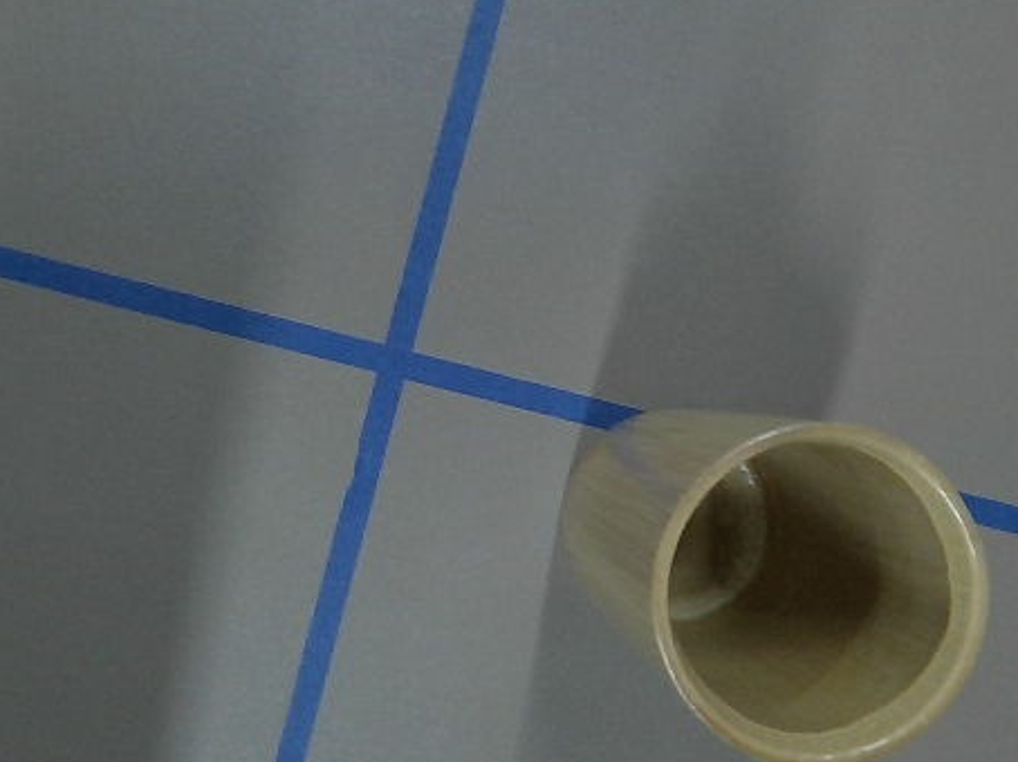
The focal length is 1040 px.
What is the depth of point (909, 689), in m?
0.249
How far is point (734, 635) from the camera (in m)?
0.332
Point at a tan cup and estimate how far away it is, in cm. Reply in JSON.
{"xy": [792, 563], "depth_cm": 34.0}
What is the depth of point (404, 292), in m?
0.357
